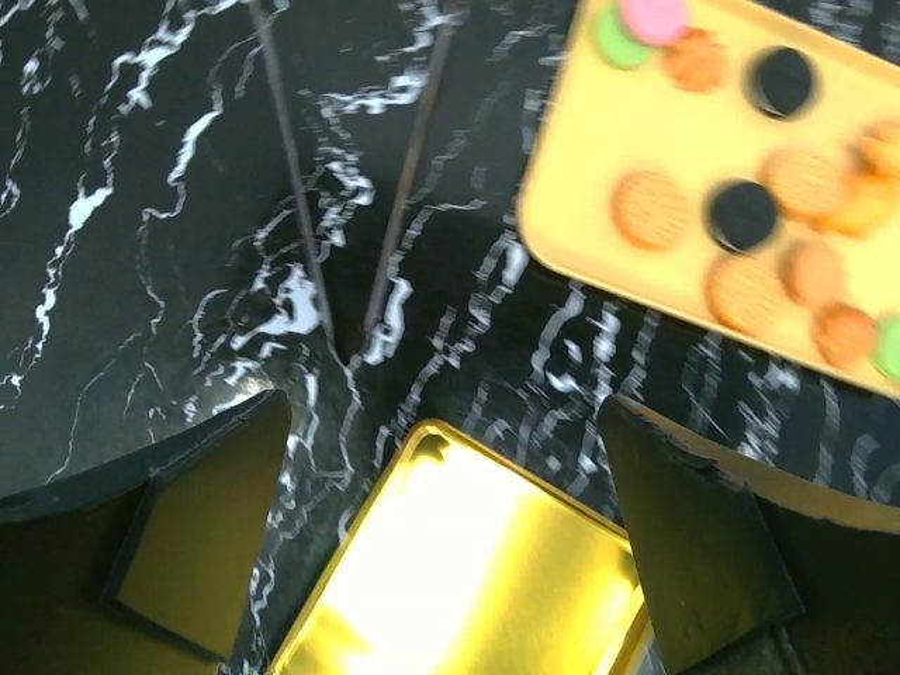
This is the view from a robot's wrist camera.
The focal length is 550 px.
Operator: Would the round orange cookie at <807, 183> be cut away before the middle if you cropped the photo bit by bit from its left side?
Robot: no
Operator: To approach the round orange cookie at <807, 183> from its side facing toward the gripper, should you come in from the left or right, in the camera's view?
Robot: left
